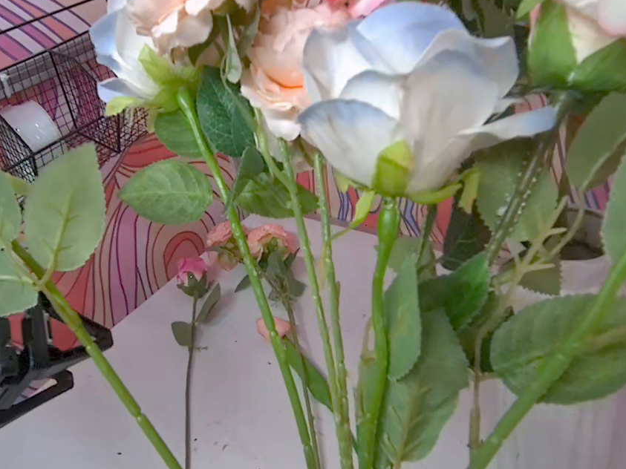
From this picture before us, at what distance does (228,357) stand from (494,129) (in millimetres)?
548

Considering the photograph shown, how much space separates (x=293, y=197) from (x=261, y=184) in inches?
0.67

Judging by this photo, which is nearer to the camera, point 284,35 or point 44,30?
point 284,35

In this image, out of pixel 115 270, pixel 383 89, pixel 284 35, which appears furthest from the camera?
pixel 115 270

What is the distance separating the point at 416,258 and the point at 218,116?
116mm

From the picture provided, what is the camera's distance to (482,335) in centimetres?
19.4

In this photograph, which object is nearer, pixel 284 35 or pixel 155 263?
pixel 284 35

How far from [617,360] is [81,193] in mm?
198

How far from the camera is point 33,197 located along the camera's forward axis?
191 millimetres

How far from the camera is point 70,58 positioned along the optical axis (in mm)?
654

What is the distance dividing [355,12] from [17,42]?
59.7cm

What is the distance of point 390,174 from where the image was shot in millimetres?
173

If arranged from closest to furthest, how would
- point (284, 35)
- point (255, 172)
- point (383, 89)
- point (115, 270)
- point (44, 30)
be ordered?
1. point (383, 89)
2. point (284, 35)
3. point (255, 172)
4. point (44, 30)
5. point (115, 270)

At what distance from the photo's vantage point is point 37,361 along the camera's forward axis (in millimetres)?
338

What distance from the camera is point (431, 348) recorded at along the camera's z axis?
7.29 inches

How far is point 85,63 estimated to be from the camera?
2.215 feet

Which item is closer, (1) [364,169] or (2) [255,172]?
(1) [364,169]

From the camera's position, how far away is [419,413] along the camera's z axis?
7.73 inches

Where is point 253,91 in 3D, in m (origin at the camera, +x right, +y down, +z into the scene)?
(-0.027, -0.058, 0.214)

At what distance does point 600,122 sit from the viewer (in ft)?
0.625

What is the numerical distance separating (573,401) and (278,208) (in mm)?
138

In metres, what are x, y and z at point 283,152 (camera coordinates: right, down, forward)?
(-0.016, -0.035, 0.229)

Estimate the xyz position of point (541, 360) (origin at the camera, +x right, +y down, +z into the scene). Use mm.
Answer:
(74, 39, 182)
